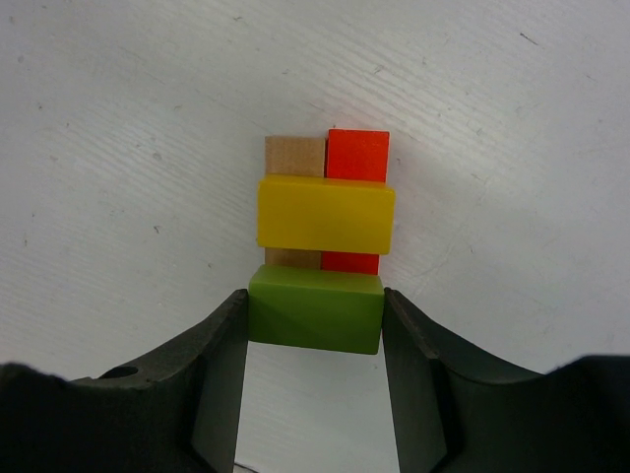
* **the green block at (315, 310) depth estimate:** 14.4 cm
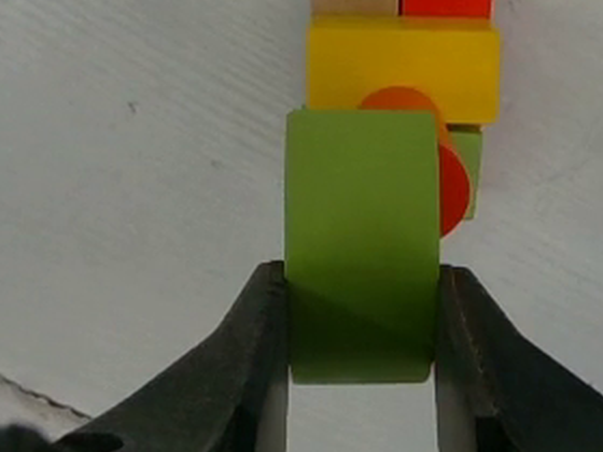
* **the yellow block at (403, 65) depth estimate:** 21.2 cm
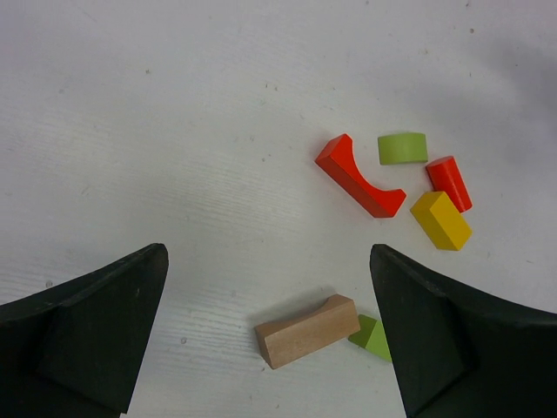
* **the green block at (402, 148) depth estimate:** 29.5 cm
